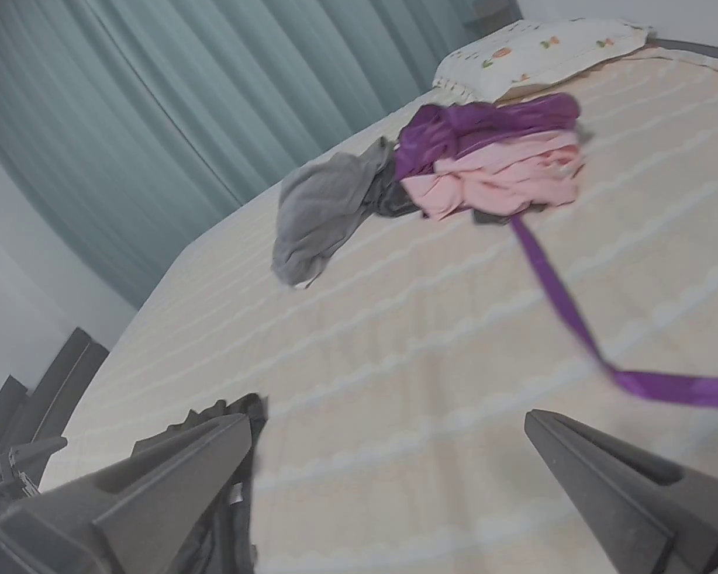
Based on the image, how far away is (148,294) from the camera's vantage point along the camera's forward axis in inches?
89.00

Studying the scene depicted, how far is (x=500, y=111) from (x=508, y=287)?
21.6cm

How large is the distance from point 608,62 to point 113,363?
163.8 cm

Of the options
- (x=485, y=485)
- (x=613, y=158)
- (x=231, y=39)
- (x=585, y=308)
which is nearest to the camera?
(x=485, y=485)

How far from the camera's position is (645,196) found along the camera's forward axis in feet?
0.702

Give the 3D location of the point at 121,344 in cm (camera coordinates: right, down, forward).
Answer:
(-89.6, 22.4, 97.5)

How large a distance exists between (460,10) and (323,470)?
5.744 feet

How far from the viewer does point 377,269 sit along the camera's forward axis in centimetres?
39.1

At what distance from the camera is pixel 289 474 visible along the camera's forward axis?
0.248 m

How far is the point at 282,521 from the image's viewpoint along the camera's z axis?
217 millimetres

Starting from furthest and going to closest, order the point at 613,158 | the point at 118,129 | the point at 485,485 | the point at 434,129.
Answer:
1. the point at 118,129
2. the point at 434,129
3. the point at 613,158
4. the point at 485,485

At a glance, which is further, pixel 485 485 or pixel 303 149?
pixel 303 149

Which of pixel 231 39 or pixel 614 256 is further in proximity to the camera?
pixel 231 39

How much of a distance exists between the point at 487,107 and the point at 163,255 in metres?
2.317

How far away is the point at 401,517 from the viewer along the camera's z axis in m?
0.175

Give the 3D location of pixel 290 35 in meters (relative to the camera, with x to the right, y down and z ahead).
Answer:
(-0.343, -1.168, 1.145)

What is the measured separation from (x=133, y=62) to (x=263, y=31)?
30.37 inches

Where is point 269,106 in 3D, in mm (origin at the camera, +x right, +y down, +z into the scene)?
(-467, -909, 1372)

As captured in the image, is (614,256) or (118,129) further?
(118,129)

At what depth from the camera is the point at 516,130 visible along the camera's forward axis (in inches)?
12.05

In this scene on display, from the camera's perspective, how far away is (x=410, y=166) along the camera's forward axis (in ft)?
1.315

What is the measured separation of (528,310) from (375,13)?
1521 mm

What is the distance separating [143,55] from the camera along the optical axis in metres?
1.149
